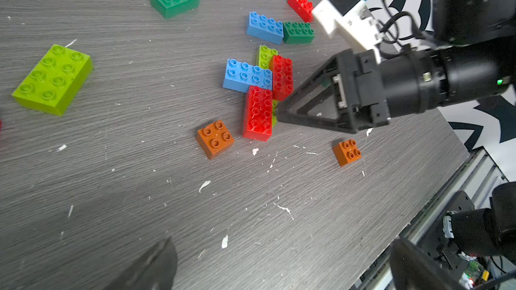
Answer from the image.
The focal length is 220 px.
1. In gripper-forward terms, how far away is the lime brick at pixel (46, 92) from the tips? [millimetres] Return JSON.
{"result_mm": 138}
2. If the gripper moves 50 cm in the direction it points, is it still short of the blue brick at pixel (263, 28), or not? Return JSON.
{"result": false}
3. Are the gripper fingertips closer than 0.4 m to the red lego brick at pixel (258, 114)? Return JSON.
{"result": true}
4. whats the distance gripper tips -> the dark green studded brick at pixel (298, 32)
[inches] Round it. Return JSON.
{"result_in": 15}
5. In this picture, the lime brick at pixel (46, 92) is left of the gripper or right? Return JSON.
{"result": "left"}
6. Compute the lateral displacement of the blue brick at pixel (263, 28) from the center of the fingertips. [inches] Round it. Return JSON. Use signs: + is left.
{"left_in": 1}
